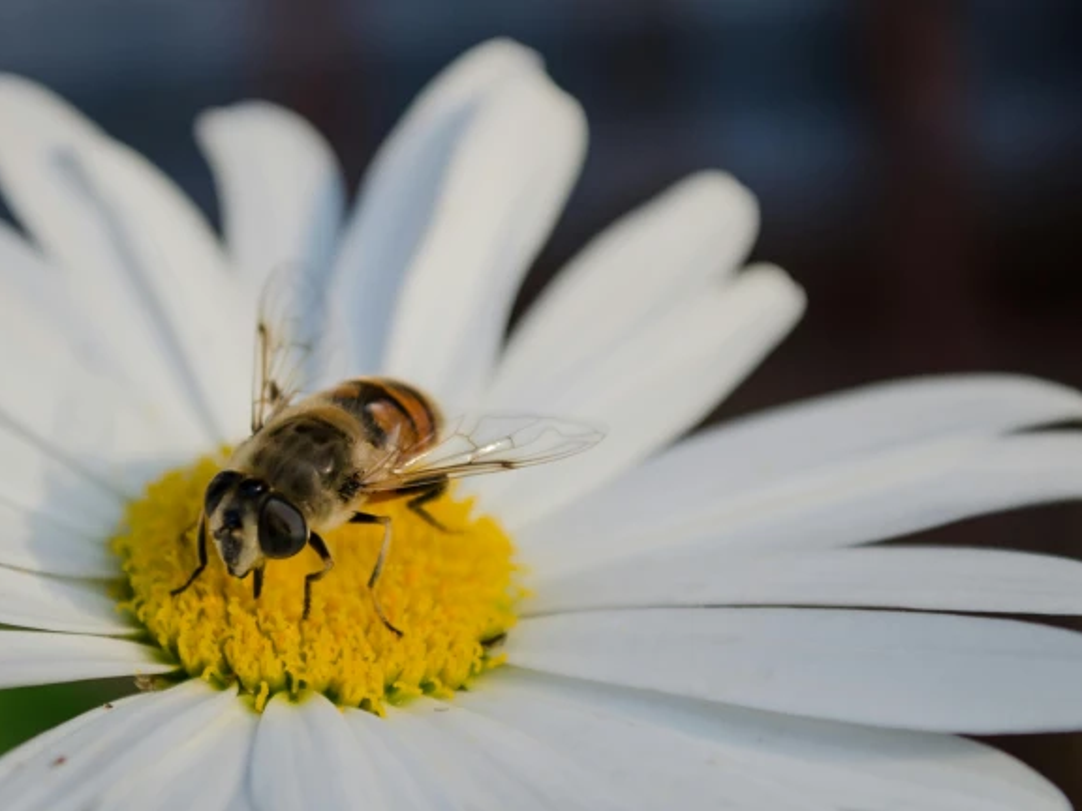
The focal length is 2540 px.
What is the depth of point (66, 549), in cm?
13.2
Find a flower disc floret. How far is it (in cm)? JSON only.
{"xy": [342, 616], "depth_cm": 12.7}
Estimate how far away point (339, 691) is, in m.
0.124
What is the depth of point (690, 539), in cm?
13.7
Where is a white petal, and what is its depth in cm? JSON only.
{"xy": [831, 757], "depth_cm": 11.6}
